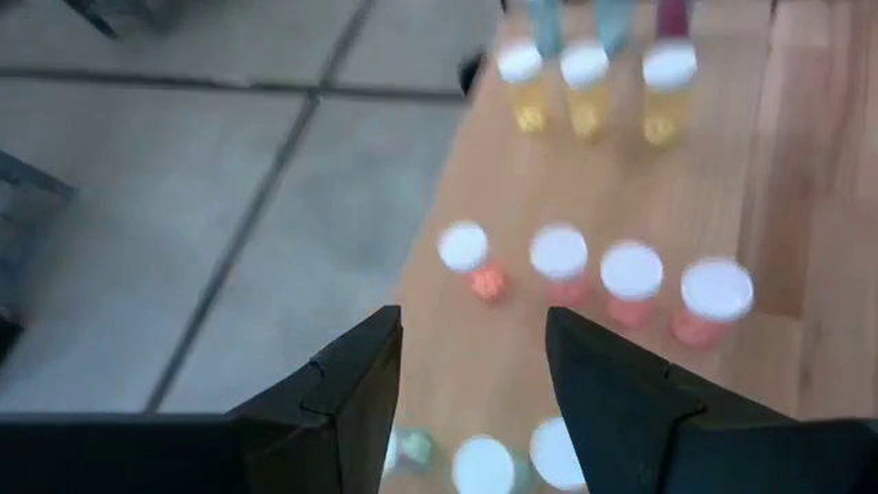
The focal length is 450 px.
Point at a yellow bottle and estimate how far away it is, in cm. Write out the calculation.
Location: (668, 61)
Endpoints: (645, 93), (689, 93)
Apparent size = 689 - 645 = 44 px
Actual size ≈ 2.5 cm
Depth = focal length × actual size / apparent size = 450 × 2.5 / 44 = 25.6 cm
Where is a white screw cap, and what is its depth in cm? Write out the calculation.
Location: (633, 272)
Endpoints: (601, 271), (661, 271)
Apparent size = 661 - 601 = 60 px
Actual size ≈ 2.6 cm
Depth = focal length × actual size / apparent size = 450 × 2.6 / 60 = 19.5 cm
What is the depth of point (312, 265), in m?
1.643
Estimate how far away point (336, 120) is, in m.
1.941
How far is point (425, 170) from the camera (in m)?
1.652
